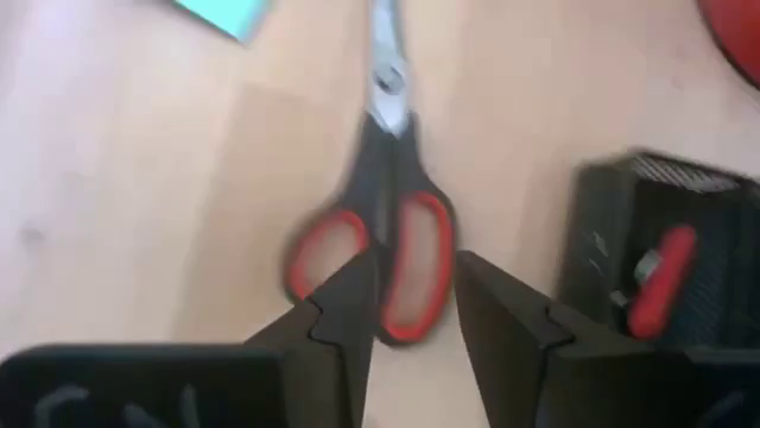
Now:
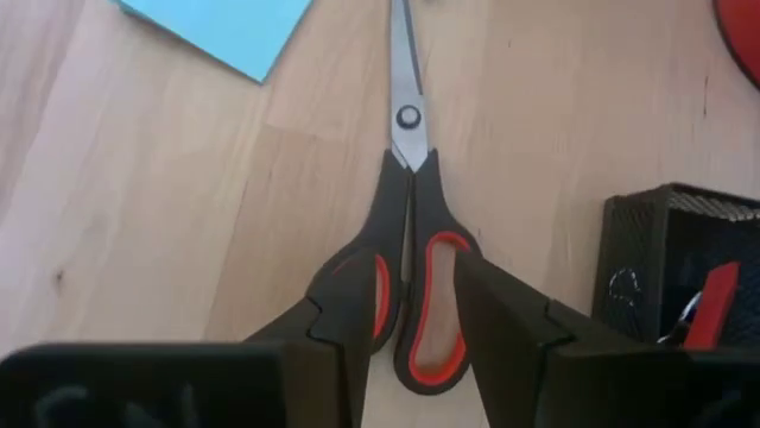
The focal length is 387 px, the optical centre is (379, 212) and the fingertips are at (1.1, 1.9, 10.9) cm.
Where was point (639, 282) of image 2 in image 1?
[605, 244]
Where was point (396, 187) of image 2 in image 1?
[374, 148]
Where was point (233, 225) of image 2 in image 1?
[211, 181]
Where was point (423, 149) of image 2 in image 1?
[403, 113]
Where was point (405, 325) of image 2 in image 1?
[382, 284]
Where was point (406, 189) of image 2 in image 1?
[386, 153]
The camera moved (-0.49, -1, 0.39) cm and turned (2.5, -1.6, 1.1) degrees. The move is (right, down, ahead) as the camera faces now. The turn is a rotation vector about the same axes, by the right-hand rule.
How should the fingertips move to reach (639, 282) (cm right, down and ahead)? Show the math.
Same point in image 1: (605, 244)
Lens distortion: small
With the camera's turn undone = (605, 244) rotated by (-2.5, 1.6, -1.1) degrees = (622, 257)
Shift in y = 257 - 282 = -25 px
Pixels from centre = 257 - 212 = 45 px
Depth = (focal length * move down - pixels from centre * move ahead) / shift = (387 * (-1) - 45 * 0.39) / (-25) = (-387 - 17.55) / (-25) = -404.55 / (-25) = 16.2 cm
Right of the camera = (x - centre x) * depth / focal length = (639 - 379) * 16.2 / 387 = 10.9 cm
Down from the camera = (y - centre y) * depth / focal length = (282 - 212) * 16.2 / 387 = 2.9 cm
Offset = (right, down, depth) - fingertips = (10.9, 2.9, 16.2) - (1.1, 1.9, 10.9) = (9.8, 1.0, 5.3) cm
Between the fingers? no
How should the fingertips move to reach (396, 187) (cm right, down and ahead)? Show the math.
Same point in image 1: (374, 148)
Lens distortion: small
With the camera's turn undone = (374, 148) rotated by (-2.5, 1.6, -1.1) degrees = (384, 165)
Shift in y = 165 - 187 = -22 px
Pixels from centre = 165 - 212 = -47 px
Depth = (focal length * move down - pixels from centre * move ahead) / shift = (387 * (-1) - (-47) * 0.39) / (-22) = (-387 - (-18.33)) / (-22) = -368.67 / (-22) = 16.8 cm
Right of the camera = (x - centre x) * depth / focal length = (396 - 379) * 16.8 / 387 = 0.7 cm
Down from the camera = (y - centre y) * depth / focal length = (187 - 212) * 16.8 / 387 = -1.1 cm
Offset = (right, down, depth) - fingertips = (0.7, -1.1, 16.8) - (1.1, 1.9, 10.9) = (-0.4, -3.0, 5.9) cm
Between the fingers? no
